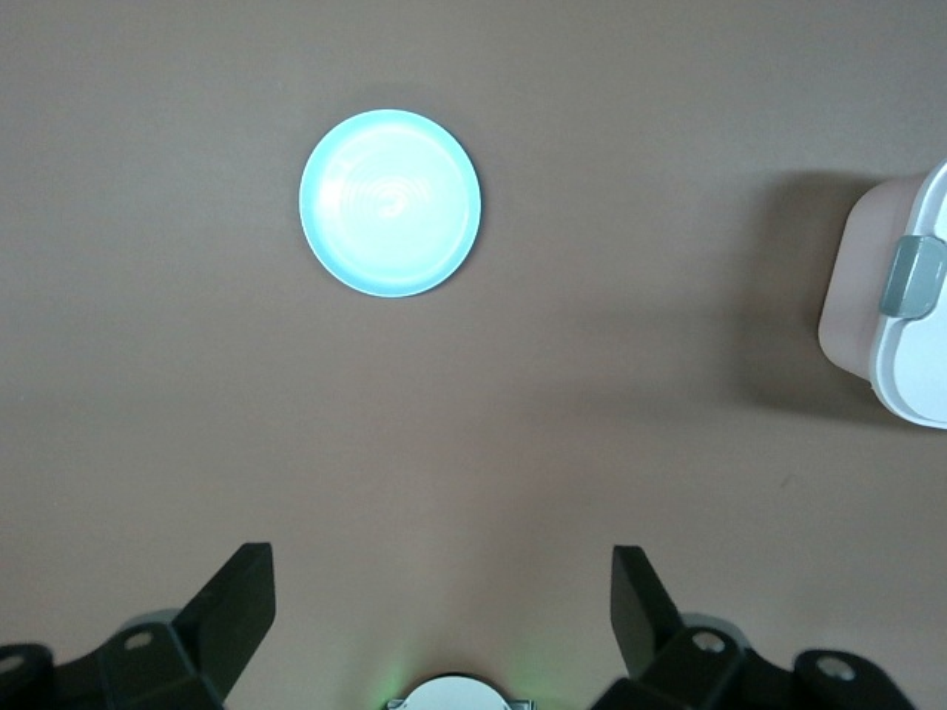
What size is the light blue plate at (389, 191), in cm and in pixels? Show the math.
True size ≈ 18.5 cm
Edges: (389, 110), (389, 296)
Size in pixels = 296 - 110 = 186 px
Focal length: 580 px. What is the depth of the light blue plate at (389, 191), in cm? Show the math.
Depth = focal length · true size / size in pixels = 580 · 18.5 / 186 = 57.7 cm
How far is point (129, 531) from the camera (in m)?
0.684
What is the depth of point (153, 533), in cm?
68.4
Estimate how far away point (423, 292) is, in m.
0.617
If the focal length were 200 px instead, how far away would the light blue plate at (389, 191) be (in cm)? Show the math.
Depth = focal length · true size / size in pixels = 200 · 18.5 / 186 = 19.9 cm
